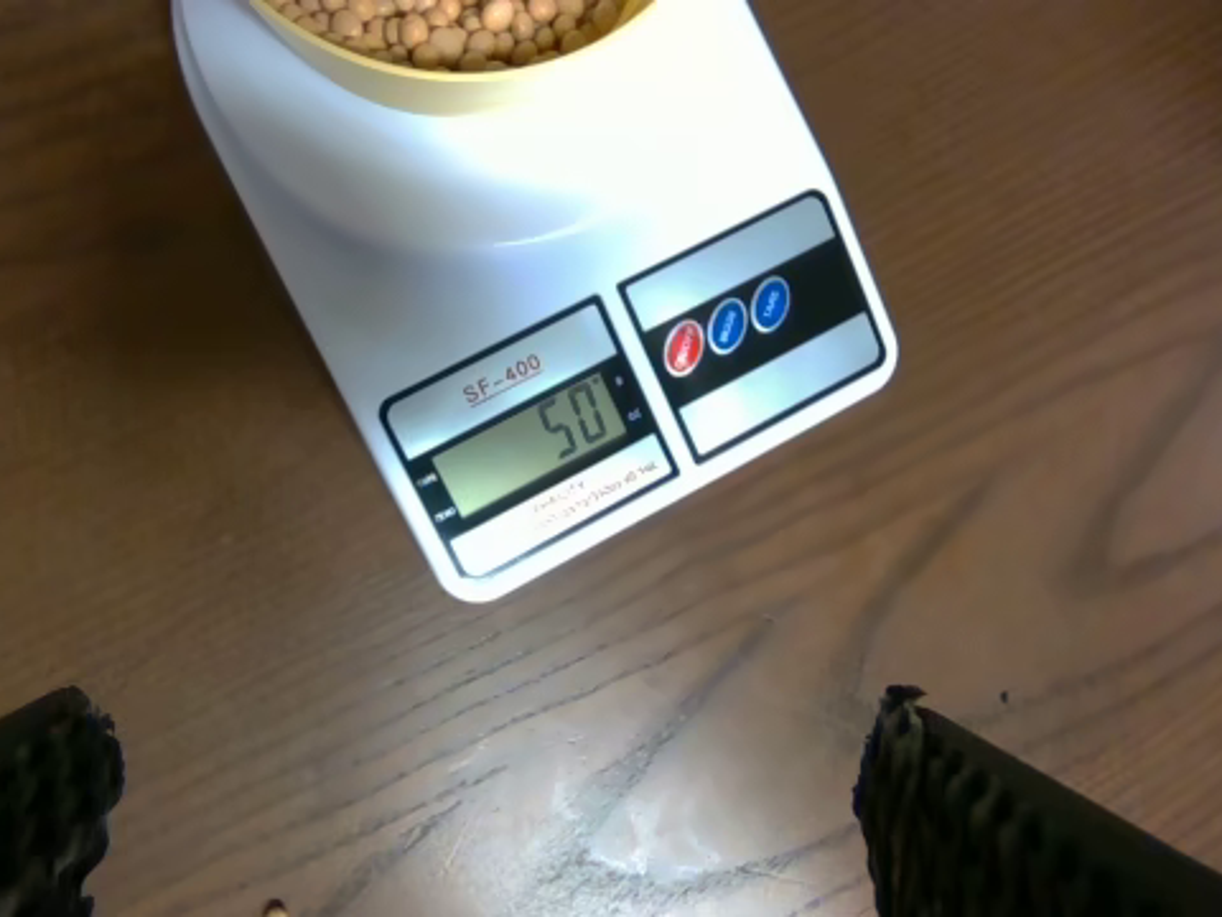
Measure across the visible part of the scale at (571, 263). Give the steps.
Physical span ≈ 15.0 cm
Edges: (302, 315), (780, 76)
Span in pixels = sqrt((780 - 302)^2 + (315 - 76)^2) = 534 px
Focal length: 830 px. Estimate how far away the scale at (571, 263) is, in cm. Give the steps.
Distance = focal length * physical span / span in pixels = 830 * 15.0 / 534 = 23.3 cm
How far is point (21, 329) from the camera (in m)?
0.226
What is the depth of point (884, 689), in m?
0.256
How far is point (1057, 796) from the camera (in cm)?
7.3
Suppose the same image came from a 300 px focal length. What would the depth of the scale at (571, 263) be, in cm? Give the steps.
Distance = focal length * physical span / span in pixels = 300 * 15.0 / 534 = 8.4 cm
